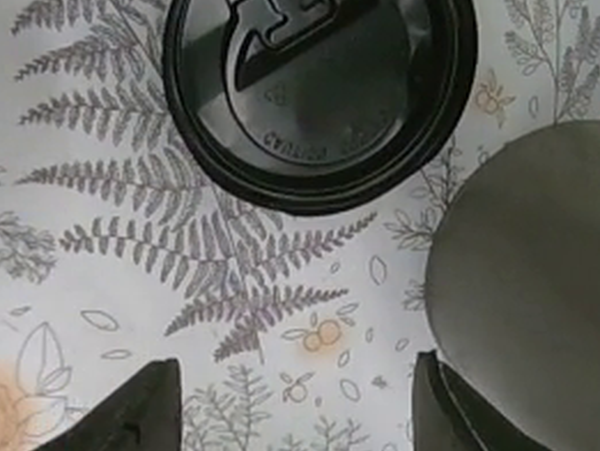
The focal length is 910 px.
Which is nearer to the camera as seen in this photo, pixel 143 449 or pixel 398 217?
pixel 143 449

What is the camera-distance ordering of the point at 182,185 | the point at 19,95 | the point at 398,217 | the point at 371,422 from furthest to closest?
1. the point at 371,422
2. the point at 398,217
3. the point at 182,185
4. the point at 19,95

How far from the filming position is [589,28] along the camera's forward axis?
0.964ft

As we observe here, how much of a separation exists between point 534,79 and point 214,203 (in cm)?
11.1

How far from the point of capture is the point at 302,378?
310 mm

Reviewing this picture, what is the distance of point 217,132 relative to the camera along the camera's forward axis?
0.269 m

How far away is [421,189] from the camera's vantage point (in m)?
0.298

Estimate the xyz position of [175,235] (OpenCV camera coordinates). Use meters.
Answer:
(-0.039, 0.003, 0.282)

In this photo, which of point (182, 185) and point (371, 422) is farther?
point (371, 422)

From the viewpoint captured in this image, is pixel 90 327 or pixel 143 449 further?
pixel 90 327

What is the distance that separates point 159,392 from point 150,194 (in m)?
0.155

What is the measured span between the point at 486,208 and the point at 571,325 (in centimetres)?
6.4

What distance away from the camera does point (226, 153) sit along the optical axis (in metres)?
0.268

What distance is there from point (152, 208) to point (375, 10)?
0.294 feet

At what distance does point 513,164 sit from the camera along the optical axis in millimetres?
289

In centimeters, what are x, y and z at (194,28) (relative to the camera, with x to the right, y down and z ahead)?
(-3.0, -5.6, 25.9)

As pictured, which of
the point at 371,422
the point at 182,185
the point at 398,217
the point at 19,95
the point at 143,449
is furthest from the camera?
the point at 371,422

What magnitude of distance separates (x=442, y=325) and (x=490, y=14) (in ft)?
0.335

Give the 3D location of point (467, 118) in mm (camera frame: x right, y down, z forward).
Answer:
(54, -34, 293)

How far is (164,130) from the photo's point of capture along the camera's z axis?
271mm

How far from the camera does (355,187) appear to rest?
278mm

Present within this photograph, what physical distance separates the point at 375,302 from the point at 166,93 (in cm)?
10.4

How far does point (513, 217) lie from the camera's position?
27.1 centimetres
